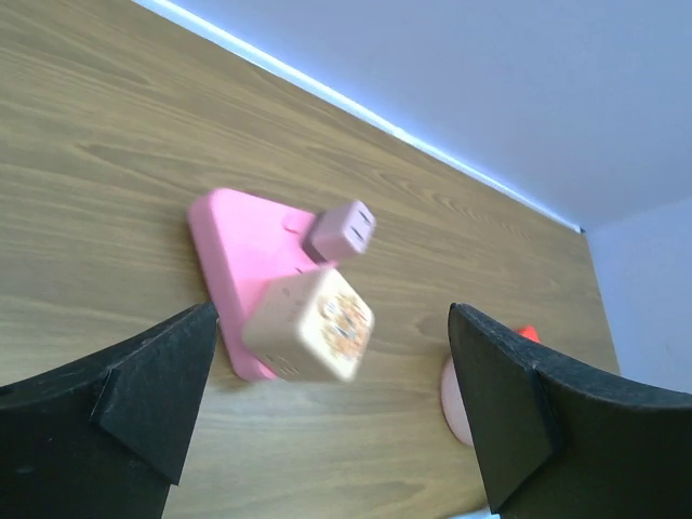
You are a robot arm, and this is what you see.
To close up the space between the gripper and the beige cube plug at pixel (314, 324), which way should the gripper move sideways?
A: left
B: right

A

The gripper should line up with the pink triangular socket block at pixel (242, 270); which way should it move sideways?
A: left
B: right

A

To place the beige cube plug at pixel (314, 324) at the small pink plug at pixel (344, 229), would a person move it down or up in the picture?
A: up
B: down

A

